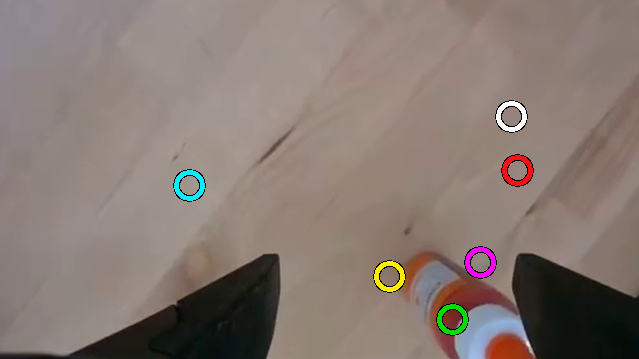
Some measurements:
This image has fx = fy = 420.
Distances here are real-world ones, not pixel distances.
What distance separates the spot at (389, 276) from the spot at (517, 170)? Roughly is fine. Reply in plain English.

Going straight from the spot at (389, 276) to the spot at (517, 170) covers 4 inches.

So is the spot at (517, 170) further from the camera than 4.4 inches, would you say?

Yes.

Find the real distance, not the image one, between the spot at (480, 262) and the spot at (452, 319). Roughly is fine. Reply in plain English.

Going straight from the spot at (480, 262) to the spot at (452, 319) covers 4 inches.

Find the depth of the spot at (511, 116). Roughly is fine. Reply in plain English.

The image puts the spot at (511, 116) at a depth of 10 inches.

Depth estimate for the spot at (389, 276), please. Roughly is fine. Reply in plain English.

The distance from the camera to the spot at (389, 276) is 10 inches.

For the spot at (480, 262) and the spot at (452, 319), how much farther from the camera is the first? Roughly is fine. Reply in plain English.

Measured from the camera, the spot at (480, 262) sits behind the spot at (452, 319) by 3 inches.

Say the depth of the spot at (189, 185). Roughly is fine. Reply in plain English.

The spot at (189, 185) lies at roughly 9 inches from the camera.

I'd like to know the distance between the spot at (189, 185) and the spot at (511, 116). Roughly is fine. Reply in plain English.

The Euclidean distance from the spot at (189, 185) to the spot at (511, 116) measures 8 inches.

